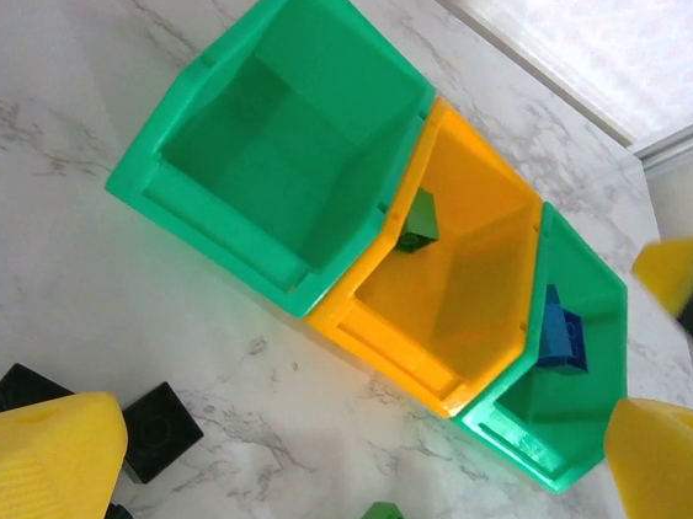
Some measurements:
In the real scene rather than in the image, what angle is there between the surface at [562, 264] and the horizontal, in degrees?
80°
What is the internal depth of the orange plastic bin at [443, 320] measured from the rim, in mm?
77 millimetres
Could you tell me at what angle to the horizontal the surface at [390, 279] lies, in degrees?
0°
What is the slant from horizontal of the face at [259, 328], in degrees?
0°
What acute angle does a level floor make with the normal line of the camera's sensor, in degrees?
49°
